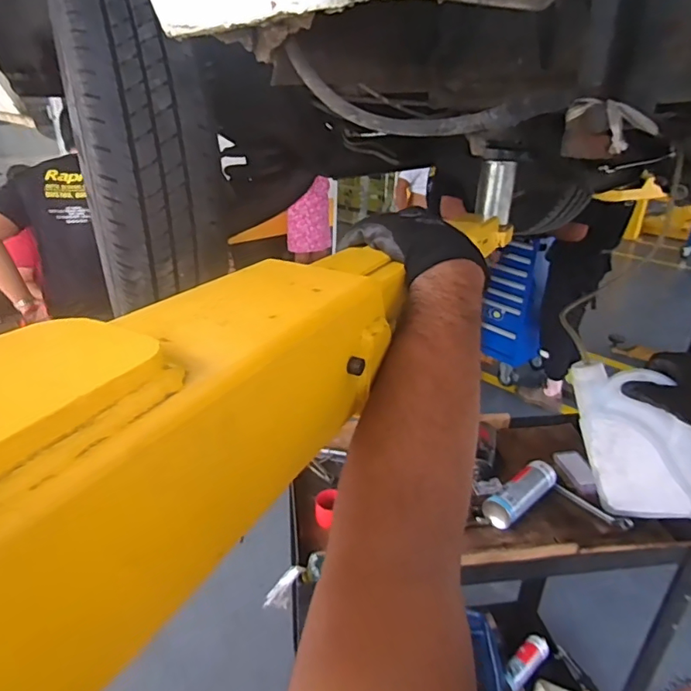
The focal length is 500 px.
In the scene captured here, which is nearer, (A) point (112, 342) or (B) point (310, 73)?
(A) point (112, 342)

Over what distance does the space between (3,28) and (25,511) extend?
120.3cm

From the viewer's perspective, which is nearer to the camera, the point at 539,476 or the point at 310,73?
the point at 310,73

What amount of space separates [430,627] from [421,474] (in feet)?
0.262

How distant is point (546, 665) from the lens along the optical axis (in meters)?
1.614

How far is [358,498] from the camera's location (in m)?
0.301

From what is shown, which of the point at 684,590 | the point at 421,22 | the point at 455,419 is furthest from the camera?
the point at 684,590

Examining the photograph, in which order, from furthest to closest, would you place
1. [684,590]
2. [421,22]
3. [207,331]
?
[684,590]
[421,22]
[207,331]

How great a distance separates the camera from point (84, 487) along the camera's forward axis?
0.166 metres

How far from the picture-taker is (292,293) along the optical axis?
319 millimetres

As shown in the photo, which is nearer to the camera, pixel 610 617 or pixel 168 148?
pixel 168 148

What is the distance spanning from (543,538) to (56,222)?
68.78 inches

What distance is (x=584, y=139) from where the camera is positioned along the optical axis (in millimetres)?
582

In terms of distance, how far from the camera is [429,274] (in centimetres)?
39.7

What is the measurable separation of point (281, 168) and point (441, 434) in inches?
32.57

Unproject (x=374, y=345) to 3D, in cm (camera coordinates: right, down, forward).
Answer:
(2.1, 0.0, 35.4)

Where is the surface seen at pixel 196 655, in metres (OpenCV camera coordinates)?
(-0.501, 1.042, 1.676)

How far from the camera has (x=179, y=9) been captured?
479 mm

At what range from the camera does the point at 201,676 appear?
5.393 ft

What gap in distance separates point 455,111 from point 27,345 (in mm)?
736

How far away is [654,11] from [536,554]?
864 mm

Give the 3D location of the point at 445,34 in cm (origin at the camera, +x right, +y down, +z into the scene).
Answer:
(13.9, -43.5, 69.8)

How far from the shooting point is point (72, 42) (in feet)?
1.984
